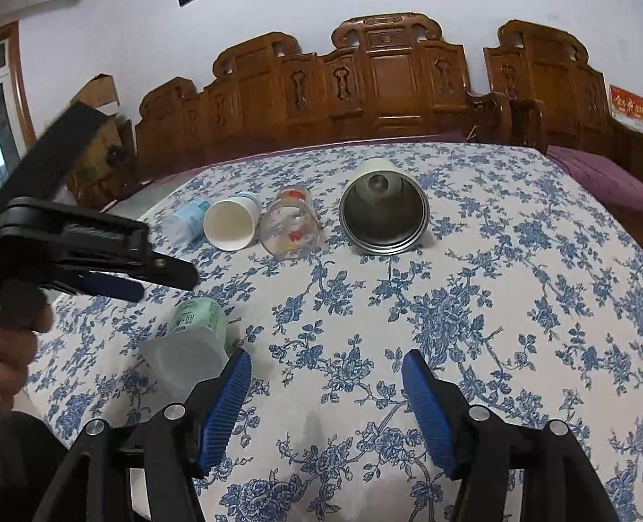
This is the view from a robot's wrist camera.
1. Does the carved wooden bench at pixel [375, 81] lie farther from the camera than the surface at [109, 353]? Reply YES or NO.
YES
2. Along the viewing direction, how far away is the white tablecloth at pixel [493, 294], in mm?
225 millimetres
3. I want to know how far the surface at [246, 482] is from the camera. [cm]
13.7 centimetres
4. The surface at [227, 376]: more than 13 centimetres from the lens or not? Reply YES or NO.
NO
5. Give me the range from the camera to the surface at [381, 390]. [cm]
17.8 centimetres
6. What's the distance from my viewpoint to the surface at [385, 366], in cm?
19.4 centimetres
